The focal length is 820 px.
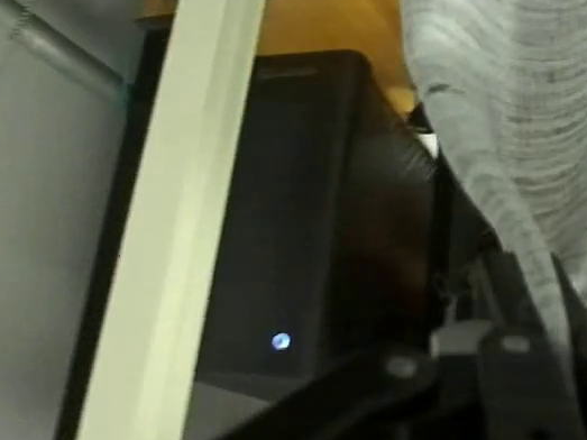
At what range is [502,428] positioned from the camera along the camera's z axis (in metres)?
0.098

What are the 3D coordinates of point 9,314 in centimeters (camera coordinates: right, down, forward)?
(-39.8, 13.3, 120.3)

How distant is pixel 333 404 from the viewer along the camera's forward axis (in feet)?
0.366

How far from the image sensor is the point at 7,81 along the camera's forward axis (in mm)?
1171

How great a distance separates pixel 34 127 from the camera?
1.218 meters

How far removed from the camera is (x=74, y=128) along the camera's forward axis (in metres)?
1.287

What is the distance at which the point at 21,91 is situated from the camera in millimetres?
1192

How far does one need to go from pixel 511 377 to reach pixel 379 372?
0.019 metres

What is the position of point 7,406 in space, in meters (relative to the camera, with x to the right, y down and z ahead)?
(-0.404, 0.265, 1.216)

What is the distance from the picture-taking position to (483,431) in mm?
102

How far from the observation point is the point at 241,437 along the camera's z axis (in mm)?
106

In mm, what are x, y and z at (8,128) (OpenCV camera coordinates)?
(-393, -128, 1179)

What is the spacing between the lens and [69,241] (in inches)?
51.08
